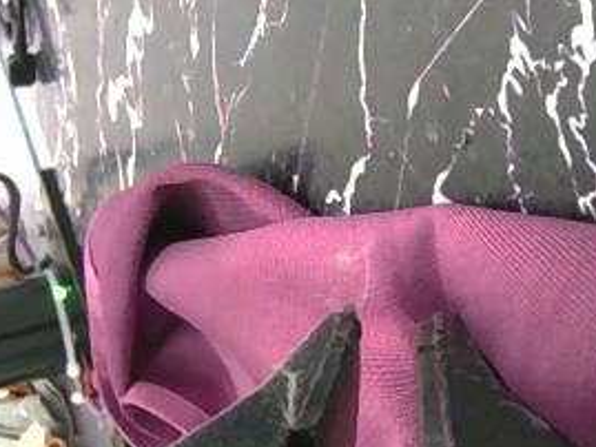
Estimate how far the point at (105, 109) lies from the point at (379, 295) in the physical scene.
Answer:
27.0 centimetres
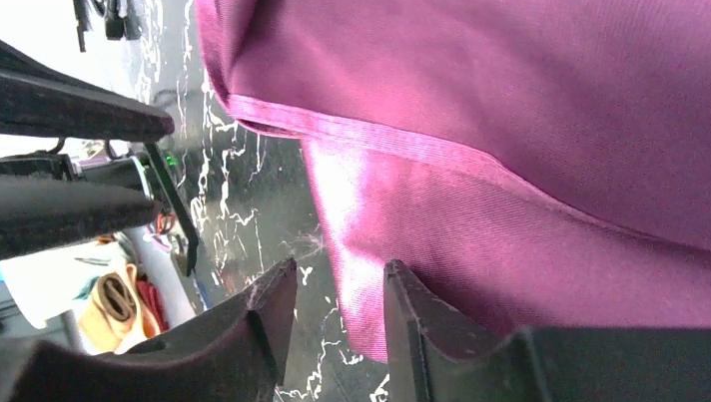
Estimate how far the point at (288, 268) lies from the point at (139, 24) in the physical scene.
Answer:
32.3 centimetres
